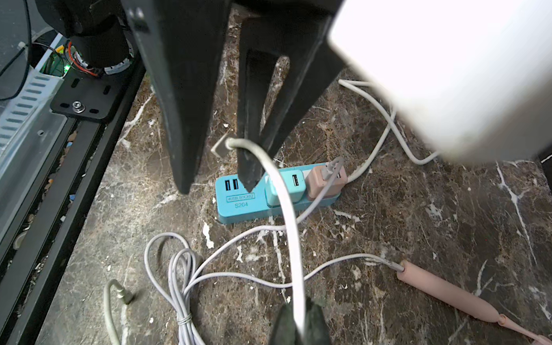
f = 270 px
| the point at x=293, y=38 vs the point at x=232, y=252 closest | point at x=293, y=38 |
| the point at x=310, y=288 depth from viewpoint (millimetres) | 325 |
| distance from camera to the point at x=498, y=303 (millimetres) | 350 |
| nearest pick (the point at x=27, y=327, the point at x=226, y=9) | point at x=226, y=9 |
